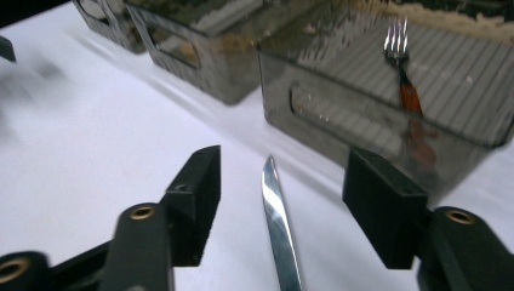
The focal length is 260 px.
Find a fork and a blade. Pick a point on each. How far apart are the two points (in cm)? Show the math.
Fork: pixel (401, 64), depth ≈ 27.6 cm
Blade: pixel (279, 223), depth ≈ 18.2 cm
Gap across the image ≈ 19.6 cm
Depth gap = 27.6 - 18.2 = 9.4 cm
Straight-line distance = √(gap across the image² + depth gap²) = √(19.6² + 9.4²) = 21.7 cm
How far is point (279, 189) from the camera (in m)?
0.201
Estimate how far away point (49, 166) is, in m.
0.246
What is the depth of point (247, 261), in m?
0.172
